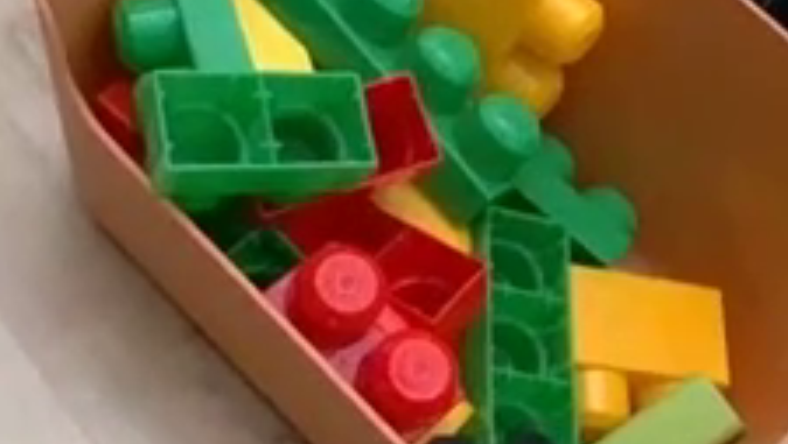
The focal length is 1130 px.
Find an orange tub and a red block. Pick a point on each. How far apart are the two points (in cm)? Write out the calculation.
Orange tub: at (782, 187), depth ≈ 38.4 cm
Red block: at (394, 96), depth ≈ 37.2 cm
Difference across the image ≈ 13.6 cm
Depth difference = 38.4 - 37.2 = 1.2 cm
Distance = √(difference across the image² + depth difference²) = √(13.6² + 1.2²) = 13.7 cm
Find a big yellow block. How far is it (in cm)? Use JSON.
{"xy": [642, 319], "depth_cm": 40.0}
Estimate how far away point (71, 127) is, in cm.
34.8
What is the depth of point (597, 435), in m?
0.39
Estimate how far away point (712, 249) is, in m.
0.42
